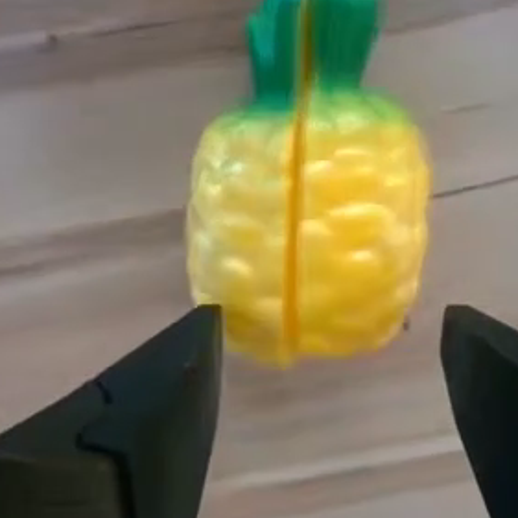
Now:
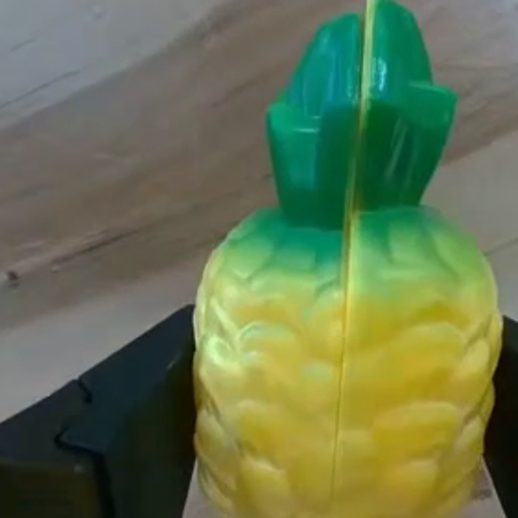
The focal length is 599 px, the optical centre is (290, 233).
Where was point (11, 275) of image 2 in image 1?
[52, 39]
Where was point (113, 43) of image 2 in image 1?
out of view
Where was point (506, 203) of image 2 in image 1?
[476, 71]
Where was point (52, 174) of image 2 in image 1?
out of view
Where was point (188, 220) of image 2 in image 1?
[217, 23]
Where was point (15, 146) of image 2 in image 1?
out of view
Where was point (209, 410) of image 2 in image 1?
moved
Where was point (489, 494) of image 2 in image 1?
[410, 327]
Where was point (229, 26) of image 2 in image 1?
out of view
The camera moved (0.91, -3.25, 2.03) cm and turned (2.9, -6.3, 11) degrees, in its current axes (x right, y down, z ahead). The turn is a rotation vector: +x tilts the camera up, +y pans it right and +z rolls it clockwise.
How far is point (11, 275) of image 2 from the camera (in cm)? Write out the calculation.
Same point in image 1: (52, 39)
Lens distortion: small
With the camera's turn undone = (52, 39) rotated by (-2.9, 6.3, -11) degrees = (100, 119)
Disparity in y = 119 - 275 = -156 px
Pixels from centre = 119 - 233 = -114 px
Depth = (focal length × move down - pixels from centre × move ahead) / disparity = (599 × (-3.25) - (-114) × 2.03) / (-156) = (-1946.75 - (-231.42)) / (-156) = -1715.33 / (-156) = 11.0 cm
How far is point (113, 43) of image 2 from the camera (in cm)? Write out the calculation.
Same point in image 1: out of view, so can't triangulate
Estimated depth ≈ 9.7 cm
